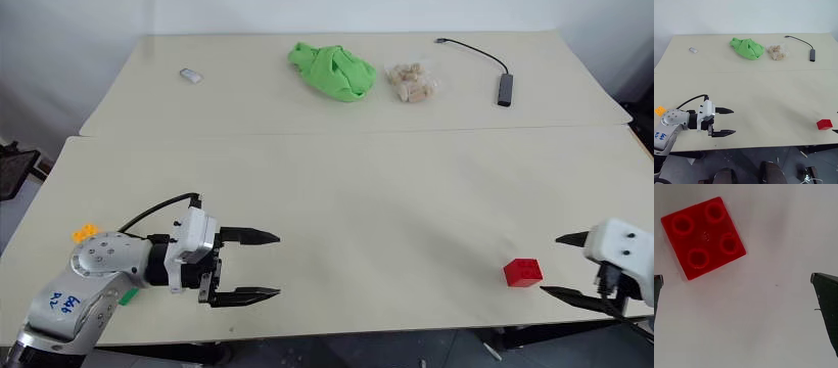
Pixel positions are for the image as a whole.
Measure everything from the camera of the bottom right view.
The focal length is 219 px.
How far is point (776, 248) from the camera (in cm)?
15.3
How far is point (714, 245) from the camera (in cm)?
11.4
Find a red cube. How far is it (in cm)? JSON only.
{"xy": [702, 238], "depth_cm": 11.3}
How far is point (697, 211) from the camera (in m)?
0.12
